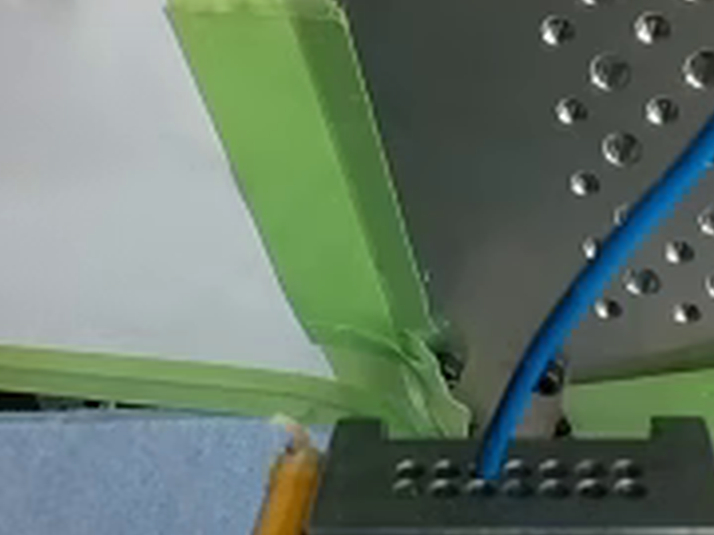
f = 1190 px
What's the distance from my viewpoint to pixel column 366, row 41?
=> roughly 10.7 in
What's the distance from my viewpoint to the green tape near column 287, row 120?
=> roughly 11.7 in
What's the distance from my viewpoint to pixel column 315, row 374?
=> roughly 14.7 in
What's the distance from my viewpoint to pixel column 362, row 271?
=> roughly 12.8 in
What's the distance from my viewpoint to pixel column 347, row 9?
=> roughly 10.5 in
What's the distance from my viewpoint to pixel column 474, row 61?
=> roughly 10.4 in
